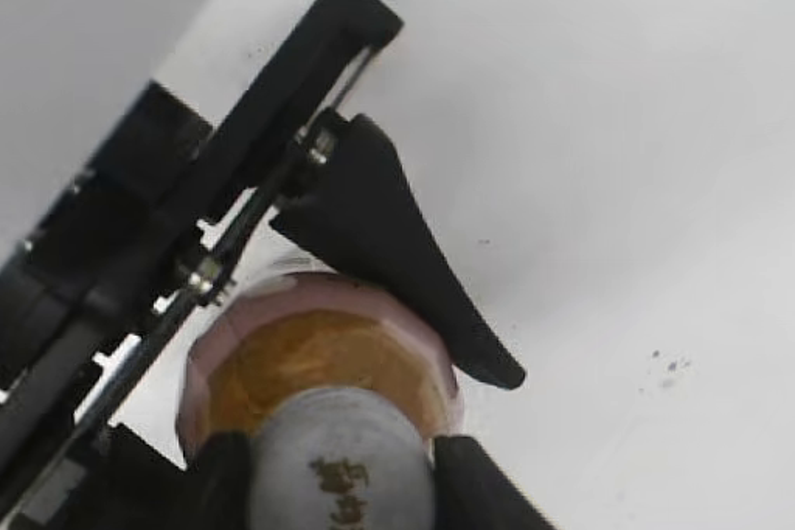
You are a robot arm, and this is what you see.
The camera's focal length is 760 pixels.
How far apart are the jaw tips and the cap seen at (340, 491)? 1.5 cm
